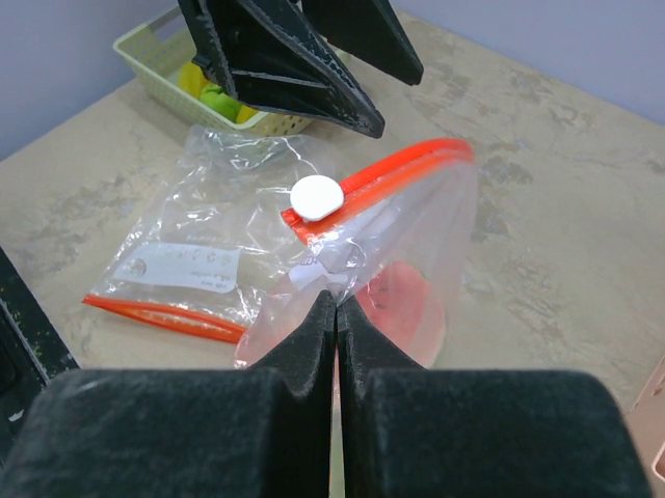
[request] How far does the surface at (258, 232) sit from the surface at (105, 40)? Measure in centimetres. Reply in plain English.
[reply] Looks like 43.9 centimeters.
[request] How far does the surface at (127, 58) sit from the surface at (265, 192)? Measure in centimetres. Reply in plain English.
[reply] Looks like 29.5 centimeters.
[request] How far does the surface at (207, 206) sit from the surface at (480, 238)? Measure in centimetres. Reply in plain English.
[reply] Looks like 33.1 centimeters.
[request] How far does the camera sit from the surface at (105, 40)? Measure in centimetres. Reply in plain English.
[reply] About 63.7 centimeters from the camera.
